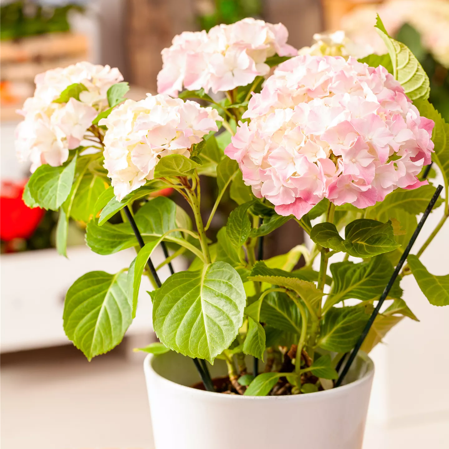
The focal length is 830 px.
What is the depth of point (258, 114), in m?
0.59
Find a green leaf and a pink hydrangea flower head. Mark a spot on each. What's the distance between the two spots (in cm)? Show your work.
Green leaf: at (200, 310), depth ≈ 60.9 cm
Pink hydrangea flower head: at (331, 135), depth ≈ 55.9 cm
Difference in the image plane ≈ 15.3 cm
Depth difference = 60.9 - 55.9 = 5.0 cm
Straight-line distance = √(difference in the image plane² + depth difference²) = √(15.3² + 5.0²) = 16.1 cm
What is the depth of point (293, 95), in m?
0.60
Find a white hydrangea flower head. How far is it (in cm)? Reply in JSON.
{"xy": [221, 56], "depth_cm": 65.4}
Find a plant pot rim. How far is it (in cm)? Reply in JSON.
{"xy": [262, 398], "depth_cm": 61.5}
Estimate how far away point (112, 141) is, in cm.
59.6
